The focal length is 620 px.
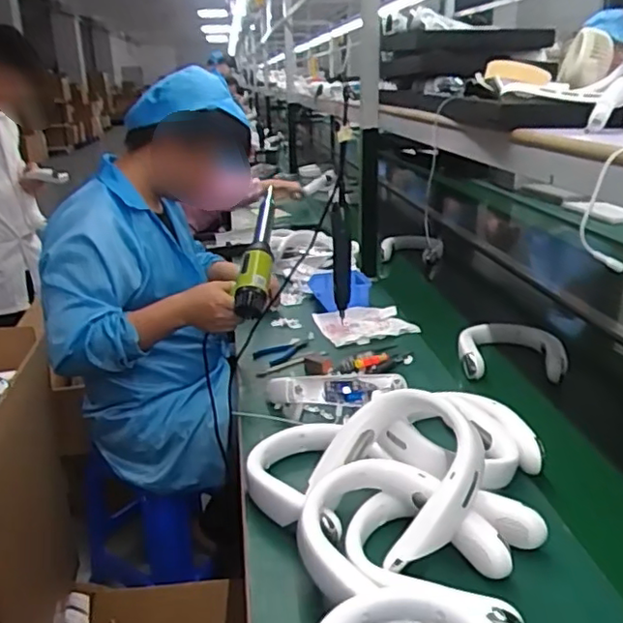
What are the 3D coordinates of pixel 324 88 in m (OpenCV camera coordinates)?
(0.044, -0.754, 2.082)

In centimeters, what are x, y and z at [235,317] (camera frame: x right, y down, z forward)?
(-13.2, 1.1, 107.4)

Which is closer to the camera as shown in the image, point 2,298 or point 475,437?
point 475,437

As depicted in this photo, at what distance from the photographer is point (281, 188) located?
2.223 m

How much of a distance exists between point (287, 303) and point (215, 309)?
43.9 centimetres

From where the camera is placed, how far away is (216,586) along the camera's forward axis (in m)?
0.916

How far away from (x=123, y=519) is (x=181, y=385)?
0.516 metres

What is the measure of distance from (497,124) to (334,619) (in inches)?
26.29

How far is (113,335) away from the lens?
1.025 meters

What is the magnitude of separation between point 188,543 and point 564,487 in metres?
0.988

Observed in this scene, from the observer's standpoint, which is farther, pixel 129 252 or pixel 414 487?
pixel 129 252

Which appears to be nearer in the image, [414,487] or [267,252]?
[414,487]

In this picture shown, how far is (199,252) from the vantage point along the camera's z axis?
1.396 m

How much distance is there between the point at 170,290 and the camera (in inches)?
45.28

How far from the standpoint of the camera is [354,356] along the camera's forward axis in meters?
1.220

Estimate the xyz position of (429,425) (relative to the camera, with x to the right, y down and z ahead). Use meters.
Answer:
(0.192, 0.186, 1.009)

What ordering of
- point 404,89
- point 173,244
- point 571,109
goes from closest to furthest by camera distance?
point 571,109, point 173,244, point 404,89

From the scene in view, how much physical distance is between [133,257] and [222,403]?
0.370 meters

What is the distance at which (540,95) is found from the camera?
869mm

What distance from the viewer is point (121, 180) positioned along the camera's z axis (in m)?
1.069

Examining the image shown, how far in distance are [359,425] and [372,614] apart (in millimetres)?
276

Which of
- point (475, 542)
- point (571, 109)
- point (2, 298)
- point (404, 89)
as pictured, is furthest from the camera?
point (2, 298)

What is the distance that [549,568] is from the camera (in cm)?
72.2
